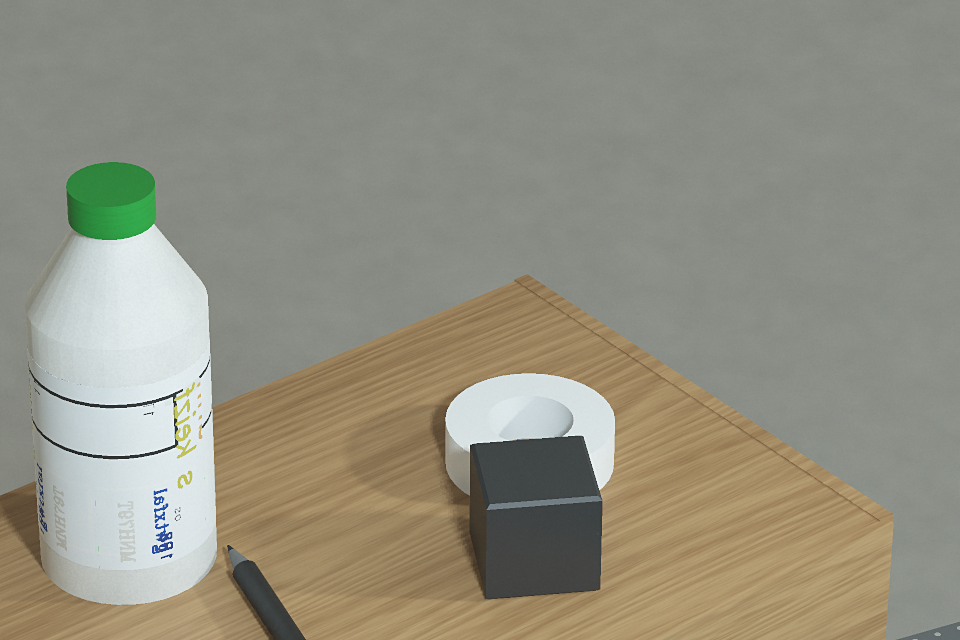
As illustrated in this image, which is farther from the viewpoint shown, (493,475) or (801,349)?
(801,349)

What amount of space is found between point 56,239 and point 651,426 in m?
2.479

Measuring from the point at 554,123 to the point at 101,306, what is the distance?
2796mm

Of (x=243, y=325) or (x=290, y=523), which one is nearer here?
(x=290, y=523)

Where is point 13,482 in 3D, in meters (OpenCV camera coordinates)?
(-0.411, 0.143, 3.621)

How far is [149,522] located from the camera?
142.7 cm

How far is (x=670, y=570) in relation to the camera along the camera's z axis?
146.3cm

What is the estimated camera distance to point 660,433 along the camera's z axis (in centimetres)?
153.7

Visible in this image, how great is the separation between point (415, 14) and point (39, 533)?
2.934m

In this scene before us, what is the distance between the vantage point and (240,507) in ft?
4.903

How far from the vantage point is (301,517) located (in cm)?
148.9

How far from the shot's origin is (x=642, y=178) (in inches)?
160.46

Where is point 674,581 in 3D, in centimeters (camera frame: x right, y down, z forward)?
(6.9, 9.3, 145.7)

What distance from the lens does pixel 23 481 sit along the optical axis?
11.885 feet

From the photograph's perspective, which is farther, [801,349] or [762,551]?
[801,349]

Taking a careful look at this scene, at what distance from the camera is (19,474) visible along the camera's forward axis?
3.632m

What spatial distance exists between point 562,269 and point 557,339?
2339mm

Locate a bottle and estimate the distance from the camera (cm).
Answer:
(121, 400), 139.8 cm
